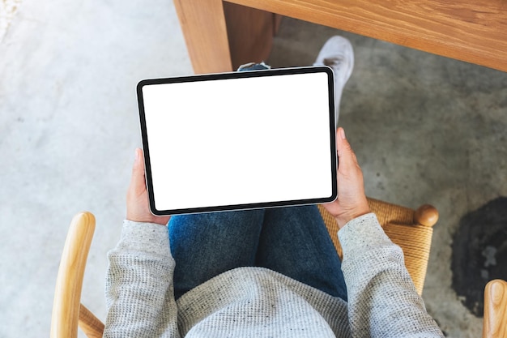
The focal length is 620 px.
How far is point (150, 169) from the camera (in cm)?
85.3
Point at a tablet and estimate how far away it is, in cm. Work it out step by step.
Location: (239, 139)
Edge pixels: (143, 147), (334, 131)
Span in the image = √((334 − 143)² + (147 − 131)²) = 192 px
Physical span ≈ 26.3 cm
Distance = focal length × physical span / span in the image = 620 × 26.3 / 192 = 84.9 cm
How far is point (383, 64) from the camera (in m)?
1.423
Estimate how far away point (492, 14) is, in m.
0.794
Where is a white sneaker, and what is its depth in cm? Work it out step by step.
Location: (338, 65)
Edge pixels: (336, 36), (337, 125)
Span in the image = √((337 − 336)² + (125 − 36)²) = 89 px
Physical span ≈ 18.1 cm
Distance = focal length × physical span / span in the image = 620 × 18.1 / 89 = 126.1 cm
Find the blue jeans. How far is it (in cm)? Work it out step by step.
Location: (256, 246)
Edge pixels: (170, 243), (335, 251)
Span in the image = √((335 − 170)² + (251 − 243)²) = 165 px
Physical span ≈ 24.5 cm
Distance = focal length × physical span / span in the image = 620 × 24.5 / 165 = 92.1 cm
